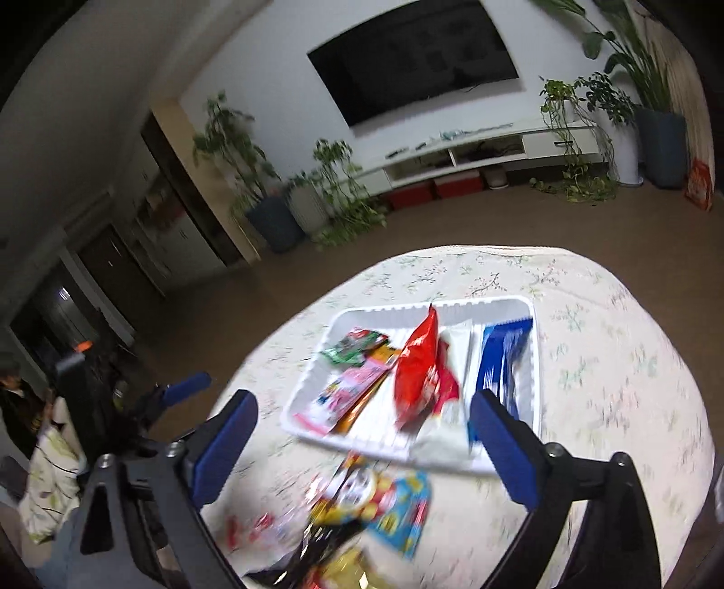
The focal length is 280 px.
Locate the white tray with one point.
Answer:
(453, 300)

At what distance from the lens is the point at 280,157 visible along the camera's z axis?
2.100 metres

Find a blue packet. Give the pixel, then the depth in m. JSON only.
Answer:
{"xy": [502, 358], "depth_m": 0.233}

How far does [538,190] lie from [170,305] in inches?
188.37

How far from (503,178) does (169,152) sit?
3.181 meters

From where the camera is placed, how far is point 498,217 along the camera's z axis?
133.9 centimetres

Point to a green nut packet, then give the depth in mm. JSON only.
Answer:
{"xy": [355, 347], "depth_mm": 347}

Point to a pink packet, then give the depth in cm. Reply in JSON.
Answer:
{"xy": [349, 385], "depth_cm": 29.9}

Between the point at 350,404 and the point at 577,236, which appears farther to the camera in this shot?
the point at 577,236

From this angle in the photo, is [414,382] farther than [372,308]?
No

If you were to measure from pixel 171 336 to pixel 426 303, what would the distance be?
3.111m

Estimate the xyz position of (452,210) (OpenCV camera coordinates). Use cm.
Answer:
(56.7, -65.7, 161.6)

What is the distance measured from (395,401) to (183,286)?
480.5cm

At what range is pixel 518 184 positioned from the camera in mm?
1519

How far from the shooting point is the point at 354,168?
71.46 inches

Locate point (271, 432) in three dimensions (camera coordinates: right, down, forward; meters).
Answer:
(-0.123, 0.158, 0.336)

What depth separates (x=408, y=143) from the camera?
1.753m

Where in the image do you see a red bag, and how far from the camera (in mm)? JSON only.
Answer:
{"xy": [419, 376], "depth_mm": 237}

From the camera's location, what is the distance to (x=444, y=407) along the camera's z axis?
0.687 feet

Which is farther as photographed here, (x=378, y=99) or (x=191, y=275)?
(x=191, y=275)

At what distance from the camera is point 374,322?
38.7 cm

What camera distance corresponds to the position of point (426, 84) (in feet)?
4.456
